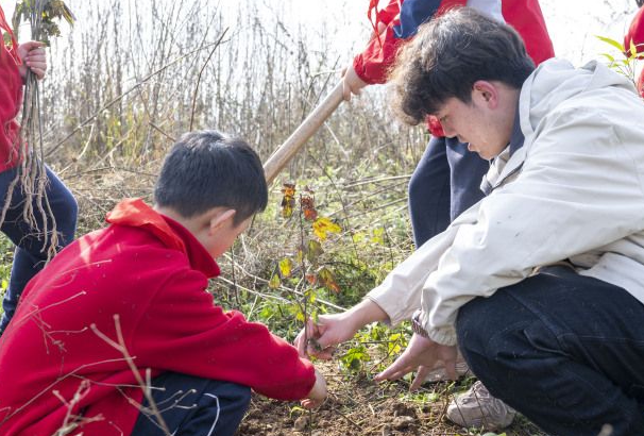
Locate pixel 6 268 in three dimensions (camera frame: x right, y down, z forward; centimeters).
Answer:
(-143, 22, 362)

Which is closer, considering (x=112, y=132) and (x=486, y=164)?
(x=486, y=164)

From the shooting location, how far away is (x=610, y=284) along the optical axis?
5.24 ft

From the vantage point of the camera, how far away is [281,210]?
4.05 m

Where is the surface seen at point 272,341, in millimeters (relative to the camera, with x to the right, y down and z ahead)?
(-107, 273, 1731)

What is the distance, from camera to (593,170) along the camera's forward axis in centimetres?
155

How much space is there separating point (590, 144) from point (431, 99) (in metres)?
0.41

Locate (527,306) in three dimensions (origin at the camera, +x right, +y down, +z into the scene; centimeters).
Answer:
(44, 19, 162)

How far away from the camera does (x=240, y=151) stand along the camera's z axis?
1.84 meters

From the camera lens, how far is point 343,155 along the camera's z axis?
598 cm

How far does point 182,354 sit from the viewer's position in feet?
5.43

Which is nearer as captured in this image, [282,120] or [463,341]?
[463,341]

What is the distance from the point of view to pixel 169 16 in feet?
18.3

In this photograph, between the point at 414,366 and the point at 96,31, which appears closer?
the point at 414,366

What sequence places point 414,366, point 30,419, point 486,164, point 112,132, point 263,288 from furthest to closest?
point 112,132, point 263,288, point 486,164, point 414,366, point 30,419

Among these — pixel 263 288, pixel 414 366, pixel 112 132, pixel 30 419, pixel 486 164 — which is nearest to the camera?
pixel 30 419

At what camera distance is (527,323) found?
1.60 meters

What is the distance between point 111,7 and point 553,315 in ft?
16.1

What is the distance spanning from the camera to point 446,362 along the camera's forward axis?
1945 mm

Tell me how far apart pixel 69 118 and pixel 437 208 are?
3780 millimetres

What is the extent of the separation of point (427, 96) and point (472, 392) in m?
0.90

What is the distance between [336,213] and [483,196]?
1925mm

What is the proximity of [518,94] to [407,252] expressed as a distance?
5.44ft
